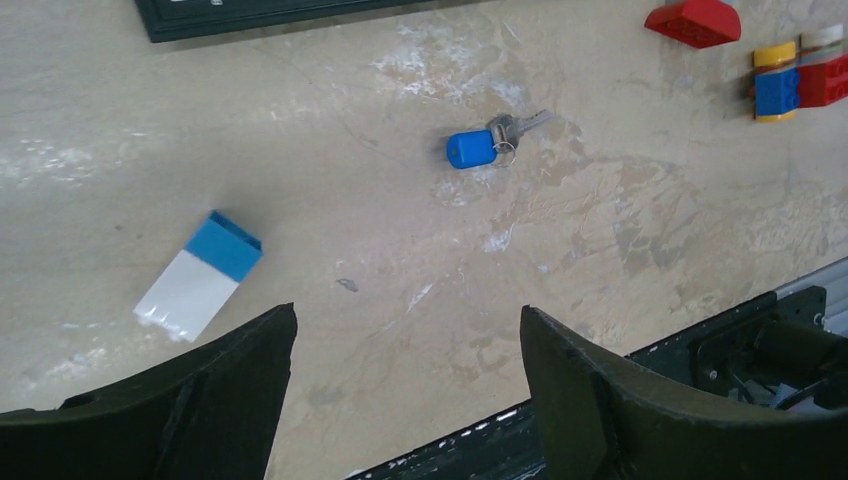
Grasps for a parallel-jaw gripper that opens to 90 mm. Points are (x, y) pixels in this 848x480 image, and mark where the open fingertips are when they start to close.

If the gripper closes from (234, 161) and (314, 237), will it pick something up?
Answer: No

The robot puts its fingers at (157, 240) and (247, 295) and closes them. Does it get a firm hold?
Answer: Yes

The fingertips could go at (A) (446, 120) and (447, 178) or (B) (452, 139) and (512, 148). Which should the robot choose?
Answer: A

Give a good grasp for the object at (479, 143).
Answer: [[473, 110], [492, 176]]

